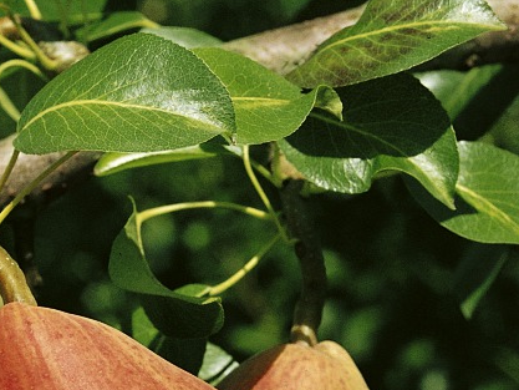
**Question:** How long does the pear stem at (305, 262) measure from end to end? Measure in millimeters. Tell me briefly.
**Answer:** Looks like 37 mm.

**Question:** Teleop here, how wide is the pear stem at (305, 262) so I can set the jaws? Measure in millimeters. Answer in a sentence.
**Answer:** I'd estimate 6 mm.

